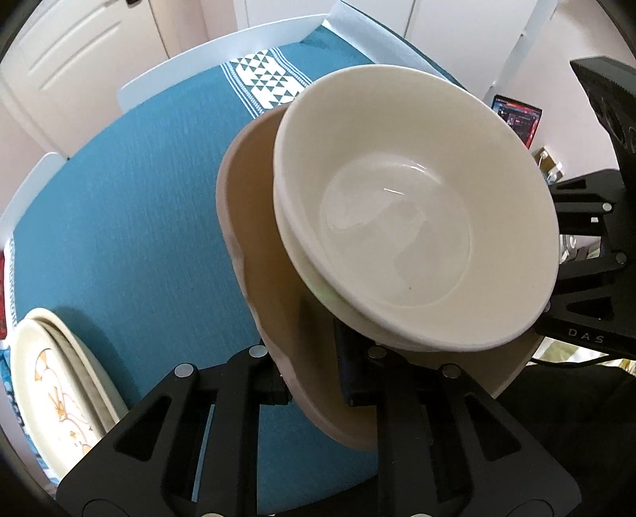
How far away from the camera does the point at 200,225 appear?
0.153 meters

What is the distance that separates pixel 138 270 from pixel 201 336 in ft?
0.225

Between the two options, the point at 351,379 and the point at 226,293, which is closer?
the point at 351,379

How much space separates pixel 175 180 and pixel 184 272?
0.251 feet

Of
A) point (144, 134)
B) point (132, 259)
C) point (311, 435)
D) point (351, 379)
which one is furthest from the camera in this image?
point (144, 134)

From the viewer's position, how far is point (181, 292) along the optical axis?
138 millimetres

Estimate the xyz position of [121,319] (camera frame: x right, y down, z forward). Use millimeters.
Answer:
(-138, 48, 127)

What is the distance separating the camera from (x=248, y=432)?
0.159 feet

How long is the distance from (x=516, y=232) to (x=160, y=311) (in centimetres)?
21.4

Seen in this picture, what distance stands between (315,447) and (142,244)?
0.179 metres

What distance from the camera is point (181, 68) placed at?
0.193m

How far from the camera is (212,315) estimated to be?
135mm

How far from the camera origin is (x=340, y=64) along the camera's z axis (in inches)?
8.43

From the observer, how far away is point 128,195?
158 mm

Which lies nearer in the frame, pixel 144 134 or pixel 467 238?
pixel 467 238

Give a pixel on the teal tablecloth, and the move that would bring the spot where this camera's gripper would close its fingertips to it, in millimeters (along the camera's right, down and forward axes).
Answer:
[131,223], offset (-144, -57, 20)

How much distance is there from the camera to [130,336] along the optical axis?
0.408 feet

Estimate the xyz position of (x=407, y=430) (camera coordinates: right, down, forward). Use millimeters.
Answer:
(23, 44, 46)

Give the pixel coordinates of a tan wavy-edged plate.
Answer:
(254,247)
